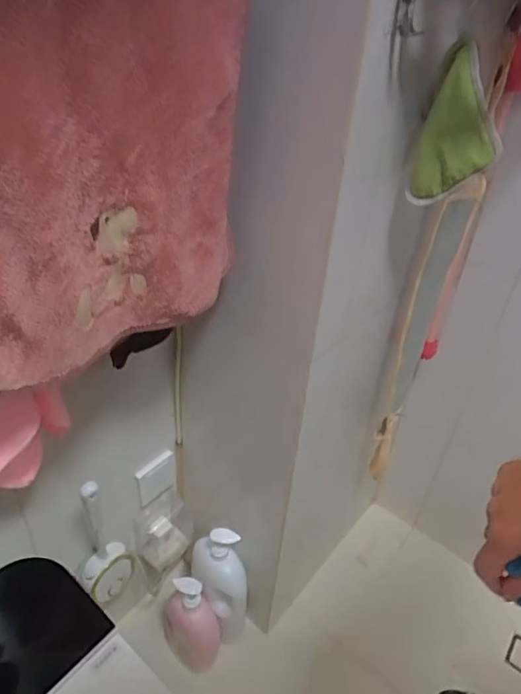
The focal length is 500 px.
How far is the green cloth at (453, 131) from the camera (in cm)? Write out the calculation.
Endpoints: (474, 41), (424, 204)
Actual span ≈ 20.2 cm
Span in the image = √((474 - 424)² + (204 - 41)²) = 170 px
Depth = focal length · actual span / span in the image = 500 · 20.2 / 170 = 59.4 cm
